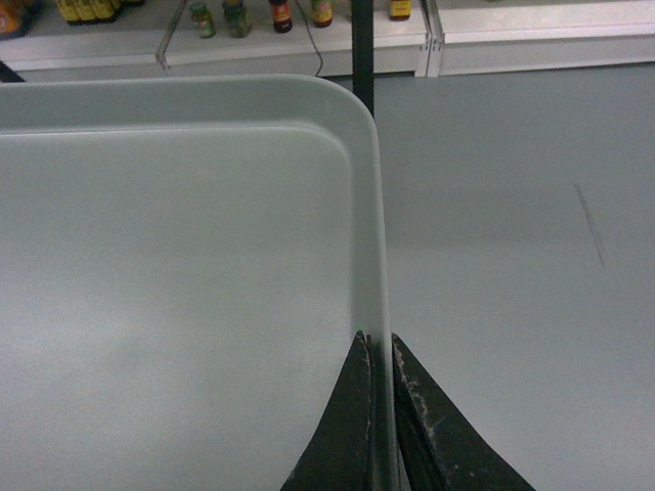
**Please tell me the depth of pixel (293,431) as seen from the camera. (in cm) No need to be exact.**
10 centimeters from the camera.

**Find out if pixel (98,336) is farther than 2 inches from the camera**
Yes.

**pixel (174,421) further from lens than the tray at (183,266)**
No.

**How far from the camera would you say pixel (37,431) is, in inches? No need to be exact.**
Close to 4 inches.

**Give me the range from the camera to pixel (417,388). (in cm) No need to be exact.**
Roughly 8 centimeters from the viewpoint.

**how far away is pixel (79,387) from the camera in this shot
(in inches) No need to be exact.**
4 inches or so.

